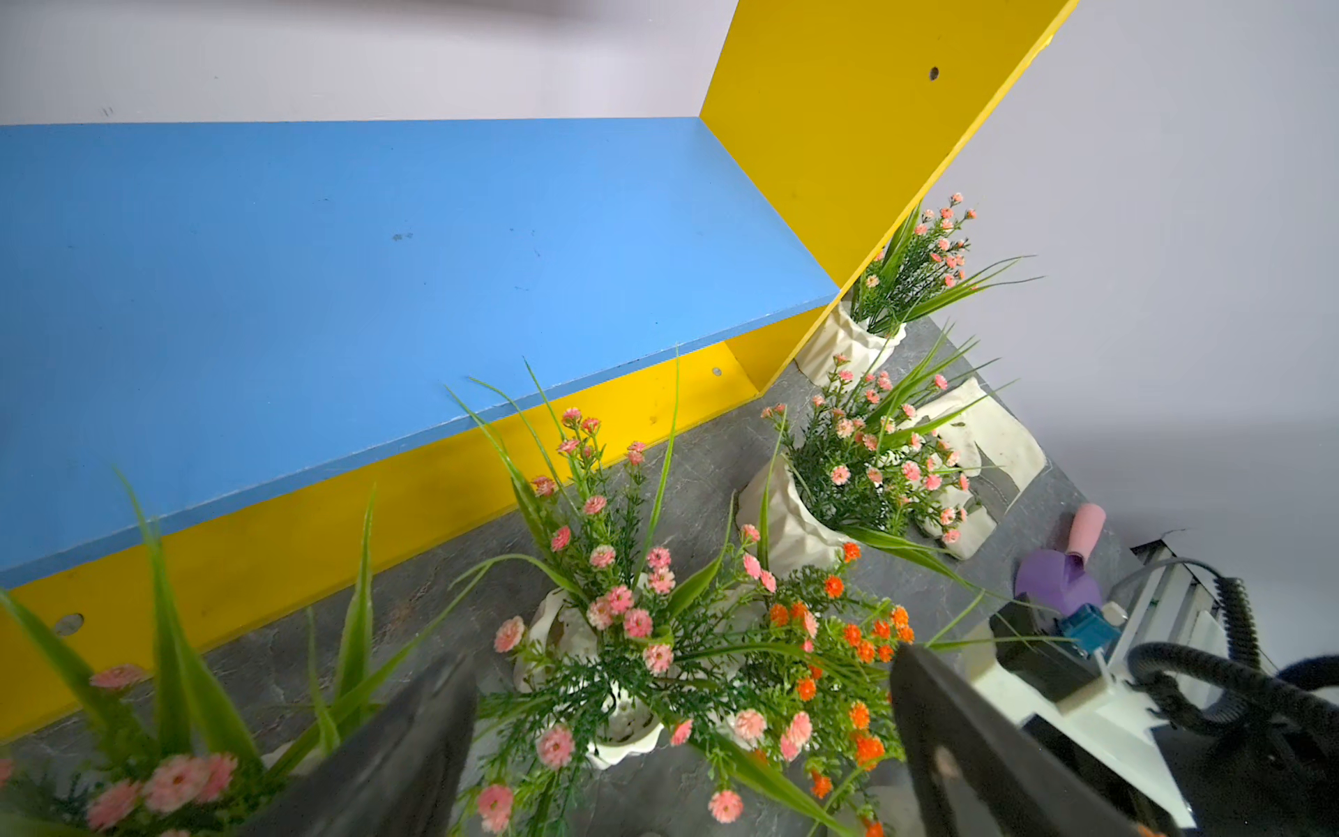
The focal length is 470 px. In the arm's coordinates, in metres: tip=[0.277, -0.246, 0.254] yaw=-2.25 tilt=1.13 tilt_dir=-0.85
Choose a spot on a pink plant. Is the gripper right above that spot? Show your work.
Pink plant: pixel (555, 745)
Going straight down, the gripper lands at: (586, 721)
Offset right in the image ~ -0.012 m
Offset up in the image ~ -0.007 m
Image right, in the arm's axes = (cos(yaw), sin(yaw)) = (cos(-2.25), sin(-2.25)) = (-0.628, -0.778)
Image up, in the arm's axes = (-sin(yaw), cos(yaw)) = (0.778, -0.628)
Move = offset right * image right + offset up * image up = -0.012 * (-0.628, -0.778) + (-0.007) * (0.778, -0.628) = (0.002, 0.014) m
New position = tip + move = (0.277, -0.246) + (0.002, 0.014) = (0.279, -0.232) m
Distance to move = sqrt(0.002**2 + 0.014**2) = 0.014 m
Lined up (within 0.02 m)? 0.014 < 0.02, so yes
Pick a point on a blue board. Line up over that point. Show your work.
Blue board: pixel (258, 283)
Going straight down, the gripper lands at: (586, 721)
Offset right in the image ~ -0.165 m
Offset up in the image ~ 0.152 m
Image right, in the arm's axes = (cos(yaw), sin(yaw)) = (cos(-2.25), sin(-2.25)) = (-0.628, -0.778)
Image up, in the arm's axes = (-sin(yaw), cos(yaw)) = (0.778, -0.628)
Move = offset right * image right + offset up * image up = -0.165 * (-0.628, -0.778) + 0.152 * (0.778, -0.628) = (0.222, 0.033) m
New position = tip + move = (0.277, -0.246) + (0.222, 0.033) = (0.499, -0.213) m
Distance to move = sqrt(0.222**2 + 0.033**2) = 0.224 m
Already lined up (within 0.02 m)? 0.224 >= 0.02, so no
